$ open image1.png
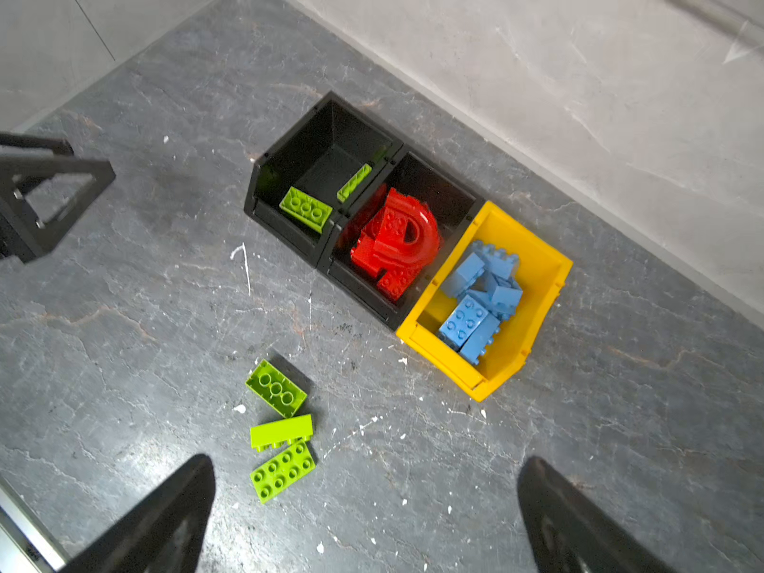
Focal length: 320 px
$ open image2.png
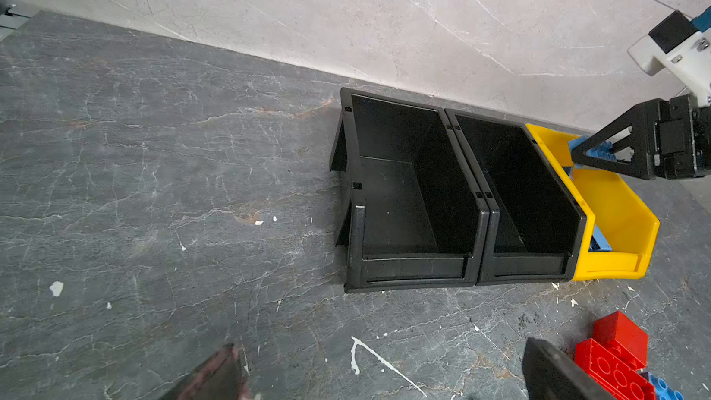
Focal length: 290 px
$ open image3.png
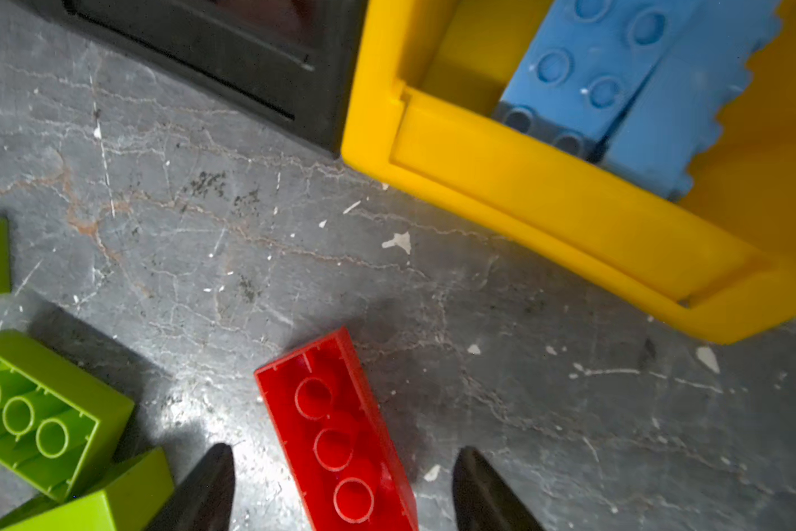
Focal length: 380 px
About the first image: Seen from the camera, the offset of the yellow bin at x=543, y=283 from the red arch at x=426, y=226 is 0.132m to the right, 0.069m down and 0.034m back.
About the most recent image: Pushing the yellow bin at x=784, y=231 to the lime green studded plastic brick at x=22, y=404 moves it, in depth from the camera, farther
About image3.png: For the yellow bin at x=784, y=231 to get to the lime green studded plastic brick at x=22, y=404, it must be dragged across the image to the left.
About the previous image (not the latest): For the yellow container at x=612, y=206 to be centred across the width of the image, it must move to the left.
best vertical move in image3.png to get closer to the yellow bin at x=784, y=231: up
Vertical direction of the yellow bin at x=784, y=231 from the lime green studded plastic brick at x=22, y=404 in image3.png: up
